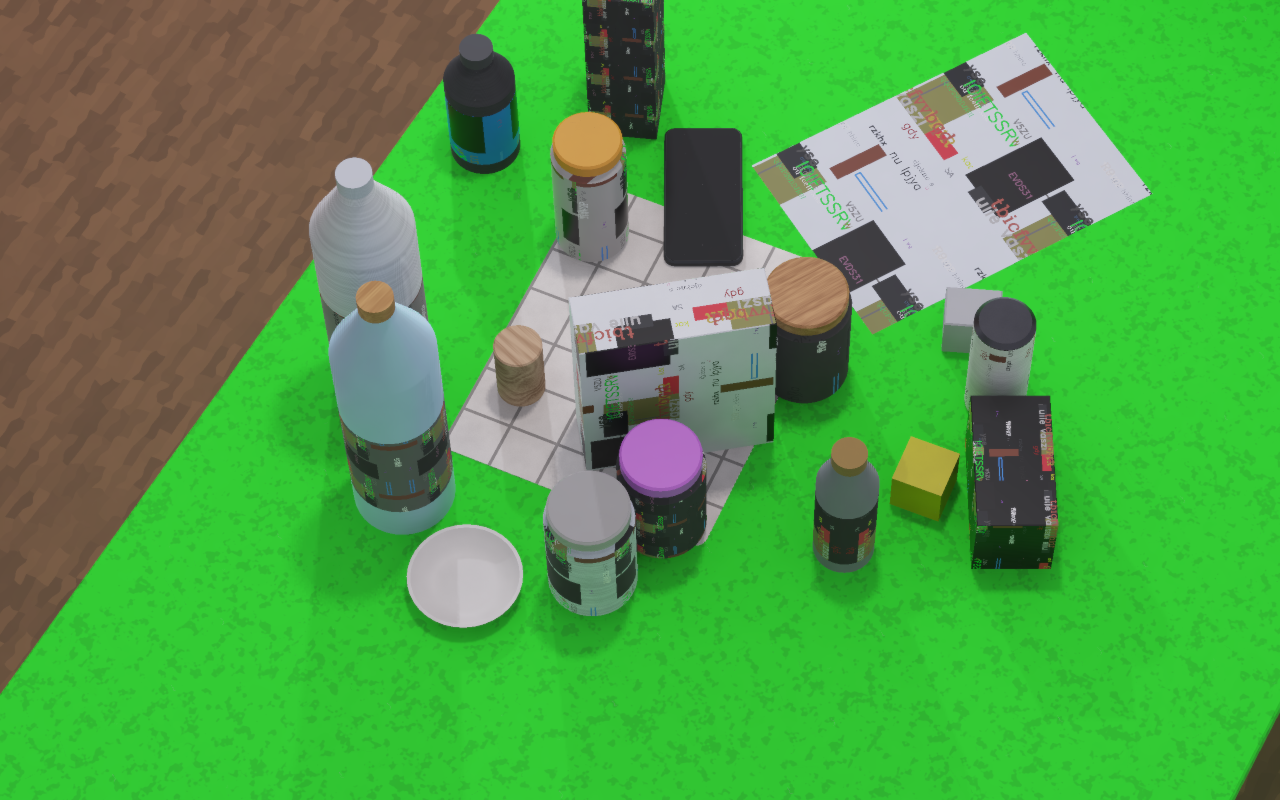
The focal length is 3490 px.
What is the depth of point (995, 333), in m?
2.929
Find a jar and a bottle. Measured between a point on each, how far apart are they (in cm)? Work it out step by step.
Jar: at (810, 328), depth ≈ 294.5 cm
Bottle: at (392, 413), depth ≈ 281.9 cm
Difference in the image plane ≈ 35.1 cm
Depth difference = 294.5 - 281.9 = 12.6 cm
Total distance = √(difference in the image plane² + depth difference²) = √(35.1² + 12.6²) = 37.3 cm
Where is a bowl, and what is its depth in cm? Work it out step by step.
Pixel: (464, 575)
Edges: (407, 576), (522, 576)
Size in the image = 522 - 407 = 115 px
Real size ≈ 9.8 cm
Distance from the camera = focal length · real size / size in the image = 3490 · 9.8 / 115 = 297.4 cm
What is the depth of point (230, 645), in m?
2.942
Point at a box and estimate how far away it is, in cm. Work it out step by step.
Pixel: (675, 362)
Edges: (574, 384), (775, 354)
Size in the image = √((775 - 574)² + (384 - 354)²) = 203 px
Real size ≈ 16.9 cm
Distance from the camera = focal length · real size / size in the image = 3490 · 16.9 / 203 = 290.5 cm
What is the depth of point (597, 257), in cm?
311.9
